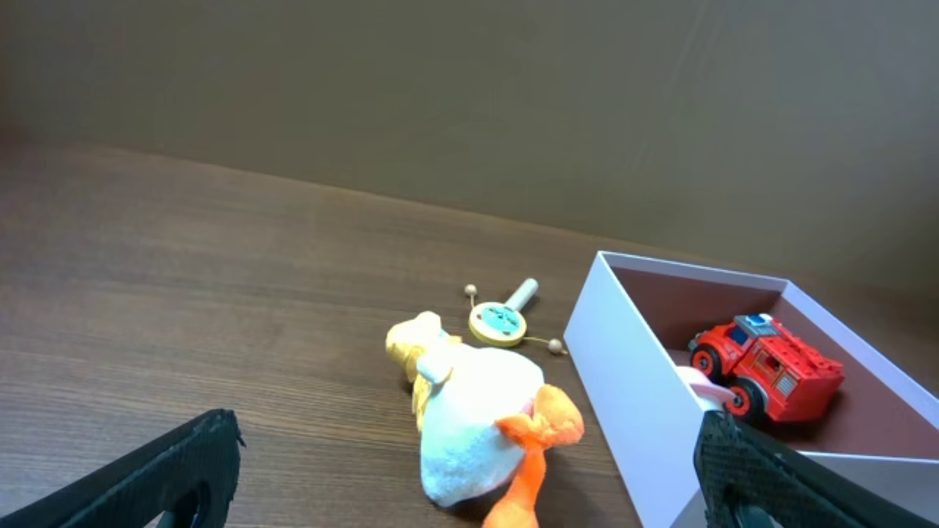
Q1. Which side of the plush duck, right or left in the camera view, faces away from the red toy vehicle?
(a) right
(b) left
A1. (b) left

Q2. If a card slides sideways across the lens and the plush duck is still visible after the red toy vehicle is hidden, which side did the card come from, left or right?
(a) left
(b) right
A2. (b) right

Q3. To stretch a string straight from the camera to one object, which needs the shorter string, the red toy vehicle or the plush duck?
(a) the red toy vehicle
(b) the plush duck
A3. (b) the plush duck

